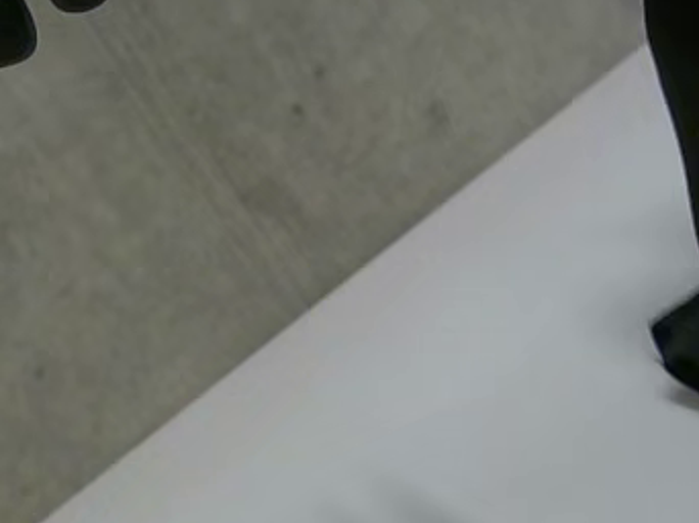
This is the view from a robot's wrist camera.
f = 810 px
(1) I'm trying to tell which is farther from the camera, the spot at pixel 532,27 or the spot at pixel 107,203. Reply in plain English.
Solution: The spot at pixel 532,27 is further.
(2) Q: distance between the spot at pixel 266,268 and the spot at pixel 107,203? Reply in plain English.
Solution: Roughly 14.9cm.
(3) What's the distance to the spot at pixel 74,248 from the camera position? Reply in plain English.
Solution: I'd estimate 64.6cm.
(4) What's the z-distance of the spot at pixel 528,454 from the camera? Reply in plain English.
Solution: It's 35.4cm away.
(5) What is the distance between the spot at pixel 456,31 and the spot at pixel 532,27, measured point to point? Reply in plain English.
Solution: About 8.6cm.
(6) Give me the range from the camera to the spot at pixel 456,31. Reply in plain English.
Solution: 76.5cm or so.
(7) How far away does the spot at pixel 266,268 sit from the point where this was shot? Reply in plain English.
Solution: About 71.0cm from the camera.
